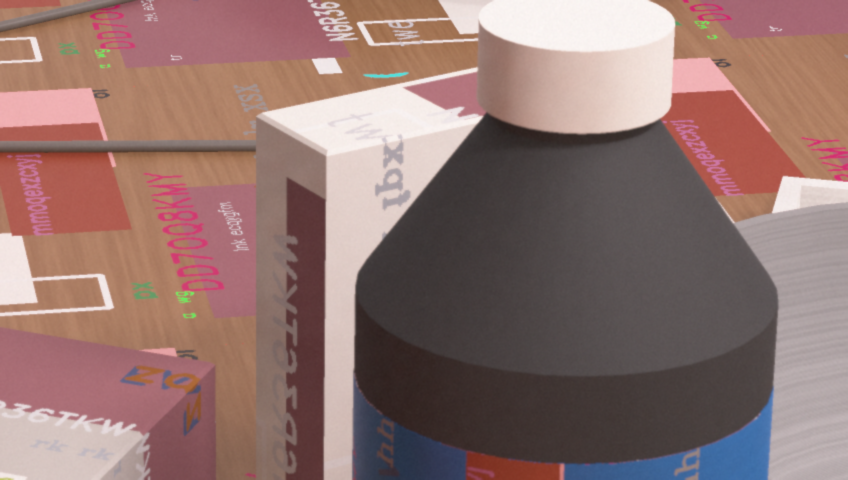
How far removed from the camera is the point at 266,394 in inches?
26.26

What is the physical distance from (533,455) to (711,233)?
0.045 m

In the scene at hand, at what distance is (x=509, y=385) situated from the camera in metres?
0.502

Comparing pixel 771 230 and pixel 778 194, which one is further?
pixel 778 194

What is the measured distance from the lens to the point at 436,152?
2.112 feet

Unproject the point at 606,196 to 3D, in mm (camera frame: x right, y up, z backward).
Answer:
(27, 7, -506)

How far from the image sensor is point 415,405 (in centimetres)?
51.2

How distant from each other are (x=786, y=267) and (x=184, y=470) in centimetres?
13.1

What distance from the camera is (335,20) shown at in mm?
969

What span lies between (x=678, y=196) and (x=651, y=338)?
0.024 m

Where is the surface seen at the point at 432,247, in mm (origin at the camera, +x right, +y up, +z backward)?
(1, -1, -514)

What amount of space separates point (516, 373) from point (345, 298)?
0.476 ft

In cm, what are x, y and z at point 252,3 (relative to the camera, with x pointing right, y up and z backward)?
(-5.0, 6.9, -98.2)

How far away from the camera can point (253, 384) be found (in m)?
0.737

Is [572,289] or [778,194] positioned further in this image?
[778,194]

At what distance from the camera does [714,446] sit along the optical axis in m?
0.513

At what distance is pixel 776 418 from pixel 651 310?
17.4cm

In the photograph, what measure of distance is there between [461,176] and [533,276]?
0.88 inches

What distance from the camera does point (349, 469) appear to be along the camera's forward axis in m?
0.657

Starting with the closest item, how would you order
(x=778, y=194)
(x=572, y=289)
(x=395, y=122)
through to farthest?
(x=572, y=289) → (x=395, y=122) → (x=778, y=194)

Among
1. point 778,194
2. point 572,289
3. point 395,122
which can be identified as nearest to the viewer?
point 572,289

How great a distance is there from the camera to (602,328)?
0.502 m
